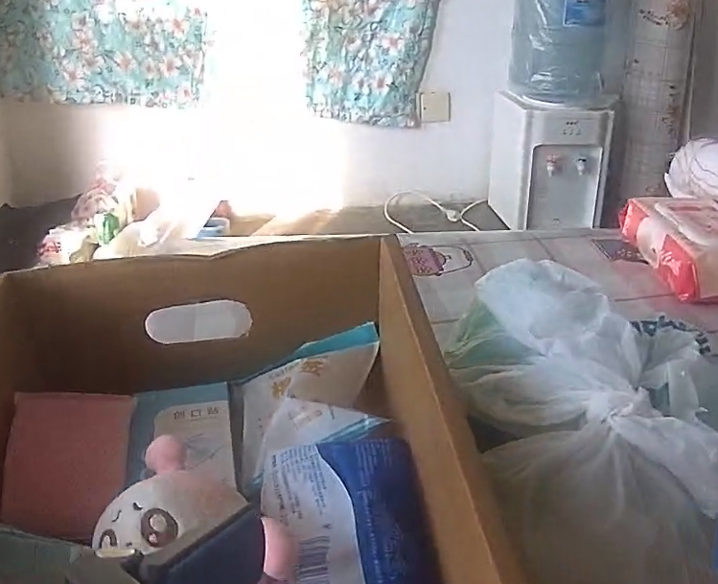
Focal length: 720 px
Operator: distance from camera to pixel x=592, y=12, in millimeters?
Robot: 1648 mm
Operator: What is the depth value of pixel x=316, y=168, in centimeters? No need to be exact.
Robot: 204 cm
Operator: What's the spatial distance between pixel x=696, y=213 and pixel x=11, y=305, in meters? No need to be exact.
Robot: 0.63 m
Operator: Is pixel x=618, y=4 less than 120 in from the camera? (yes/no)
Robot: yes
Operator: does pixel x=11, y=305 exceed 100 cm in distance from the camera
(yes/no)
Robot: no
